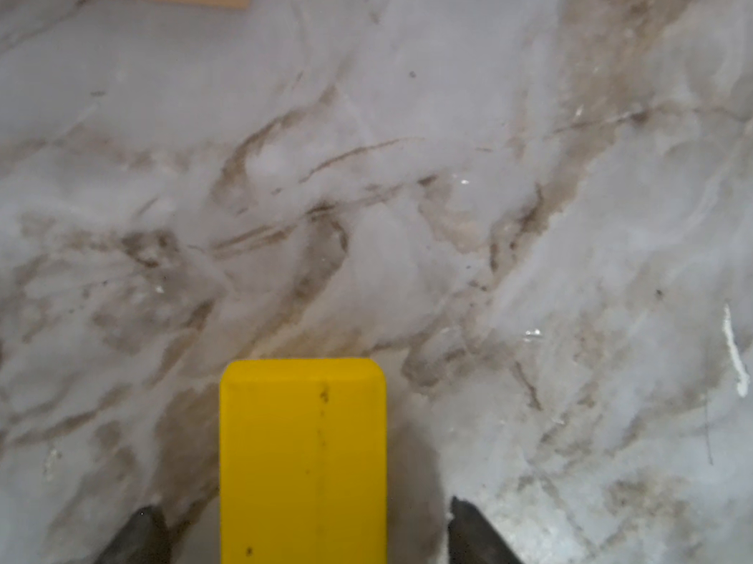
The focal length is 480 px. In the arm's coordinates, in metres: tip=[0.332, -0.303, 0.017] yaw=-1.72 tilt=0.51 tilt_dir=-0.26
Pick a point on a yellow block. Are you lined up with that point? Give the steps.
Yellow block: at (303, 412)
Where the gripper would land: (307, 529)
Offset right in the picture ~ -0.001 m
Offset up in the picture ~ 0.026 m
Picture right, in the arm's axes = (cos(yaw), sin(yaw)) = (cos(-1.72), sin(-1.72)) = (-0.149, -0.989)
Picture up, in the arm's axes = (-sin(yaw), cos(yaw)) = (0.989, -0.149)
Move = offset right * picture right + offset up * picture up = -0.001 * (-0.149, -0.989) + 0.026 * (0.989, -0.149) = (0.026, -0.003) m
Goal = tip + move = (0.332, -0.303) + (0.026, -0.003) = (0.358, -0.306) m
Length of the move = sqrt(0.026**2 + (-0.003)**2) = 0.026 m
Lined up (within 0.02 m)? 0.026 >= 0.02, so no
